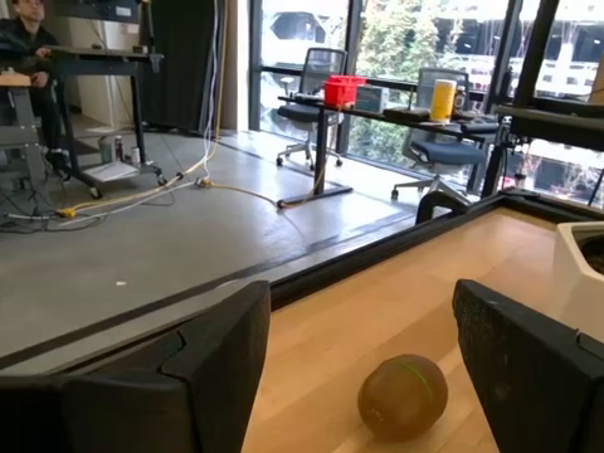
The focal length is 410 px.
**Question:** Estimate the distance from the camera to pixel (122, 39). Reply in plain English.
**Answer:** The photo places pixel (122, 39) at a depth of 299 centimetres.

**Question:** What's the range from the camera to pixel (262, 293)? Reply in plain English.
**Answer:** Measured from the camera, pixel (262, 293) is 10 centimetres away.

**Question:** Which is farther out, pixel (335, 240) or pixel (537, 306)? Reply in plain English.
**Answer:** As for pixel (335, 240) and pixel (537, 306), the farther away is pixel (335, 240).

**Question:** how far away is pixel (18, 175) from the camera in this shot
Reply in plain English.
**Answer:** Measured from the camera, pixel (18, 175) is 258 centimetres away.

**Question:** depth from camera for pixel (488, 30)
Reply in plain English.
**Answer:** Relative to the camera, pixel (488, 30) sits at a depth of 306 centimetres.

